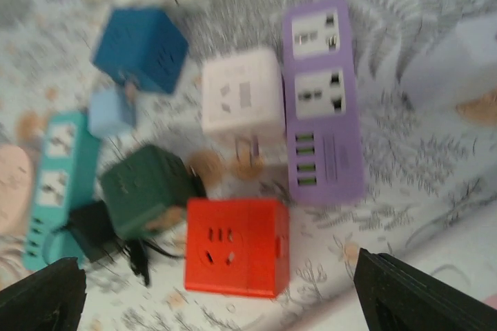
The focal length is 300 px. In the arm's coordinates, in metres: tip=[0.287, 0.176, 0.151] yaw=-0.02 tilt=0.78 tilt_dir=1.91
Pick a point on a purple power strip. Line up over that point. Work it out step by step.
Purple power strip: pixel (325, 153)
Where the gripper would land: (277, 264)
Error right in the picture ≈ 0.032 m
Error up in the picture ≈ 0.072 m
Picture right, in the arm's axes = (cos(yaw), sin(yaw)) = (cos(-0.02), sin(-0.02)) = (1.000, -0.020)
Picture up, in the arm's axes = (-sin(yaw), cos(yaw)) = (0.020, 1.000)
Move = error right · picture right + error up · picture up = 0.032 · (1.000, -0.020) + 0.072 · (0.020, 1.000) = (0.033, 0.071) m
Goal = tip + move = (0.287, 0.176) + (0.033, 0.071) = (0.320, 0.247) m
Distance to move = √(0.033² + 0.071²) = 0.078 m
Already lined up (within 0.02 m)? 0.078 ≥ 0.02, so no
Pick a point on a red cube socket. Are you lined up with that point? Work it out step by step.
Red cube socket: pixel (237, 234)
Where the gripper would land: (277, 264)
Error right in the picture ≈ -0.022 m
Error up in the picture ≈ 0.018 m
Picture right, in the arm's axes = (cos(yaw), sin(yaw)) = (cos(-0.02), sin(-0.02)) = (1.000, -0.020)
Picture up, in the arm's axes = (-sin(yaw), cos(yaw)) = (0.020, 1.000)
Move = error right · picture right + error up · picture up = -0.022 · (1.000, -0.020) + 0.018 · (0.020, 1.000) = (-0.022, 0.018) m
Goal = tip + move = (0.287, 0.176) + (-0.022, 0.018) = (0.265, 0.194) m
Distance to move = √((-0.022)² + 0.018²) = 0.028 m
Lined up (within 0.02 m)? 0.028 ≥ 0.02, so no
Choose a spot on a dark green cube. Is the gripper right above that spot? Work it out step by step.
Dark green cube: pixel (148, 186)
Where the gripper would land: (277, 264)
Error right in the picture ≈ -0.091 m
Error up in the picture ≈ 0.053 m
Picture right, in the arm's axes = (cos(yaw), sin(yaw)) = (cos(-0.02), sin(-0.02)) = (1.000, -0.020)
Picture up, in the arm's axes = (-sin(yaw), cos(yaw)) = (0.020, 1.000)
Move = error right · picture right + error up · picture up = -0.091 · (1.000, -0.020) + 0.053 · (0.020, 1.000) = (-0.090, 0.055) m
Goal = tip + move = (0.287, 0.176) + (-0.090, 0.055) = (0.197, 0.231) m
Distance to move = √((-0.090)² + 0.055²) = 0.105 m
Lined up (within 0.02 m)? 0.105 ≥ 0.02, so no
